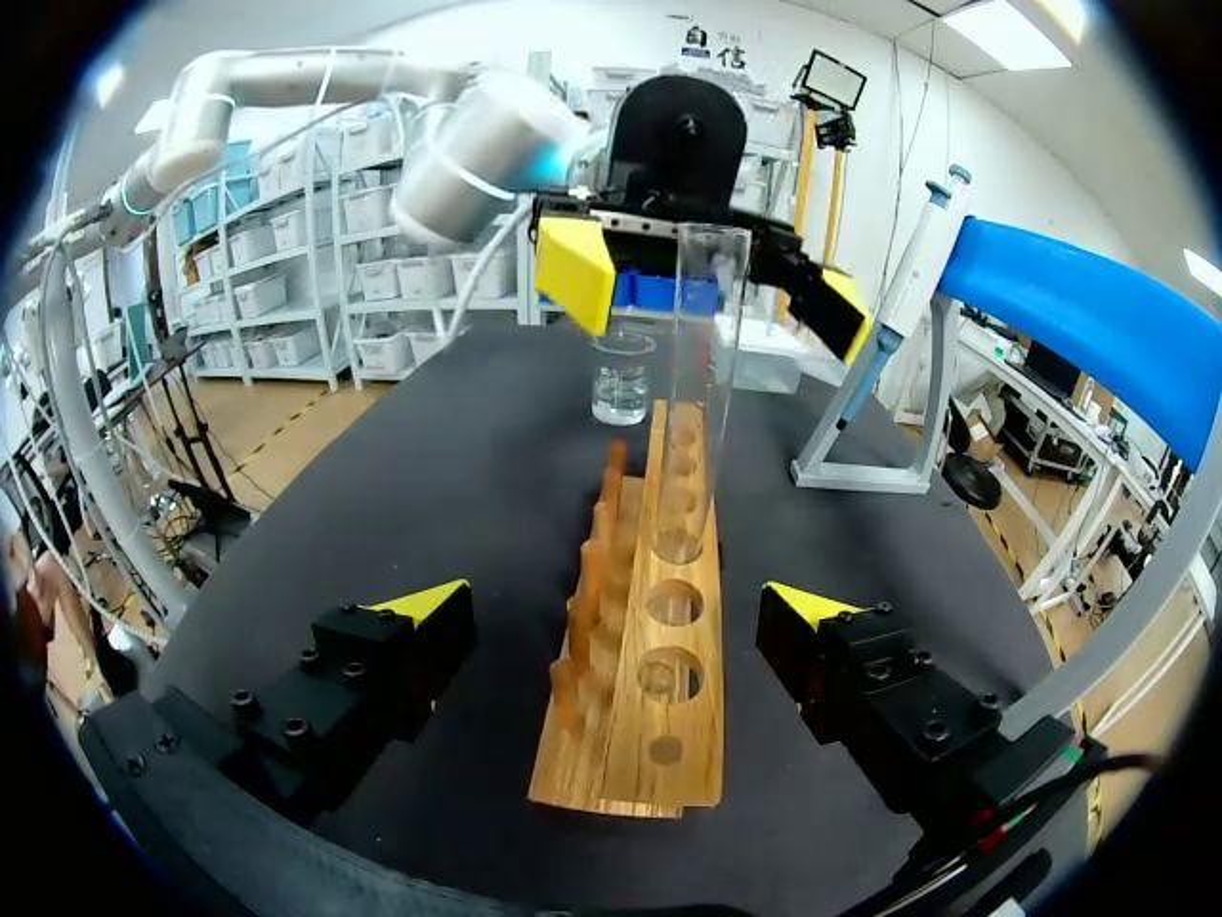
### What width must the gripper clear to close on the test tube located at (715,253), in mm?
18

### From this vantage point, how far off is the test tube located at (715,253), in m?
0.100

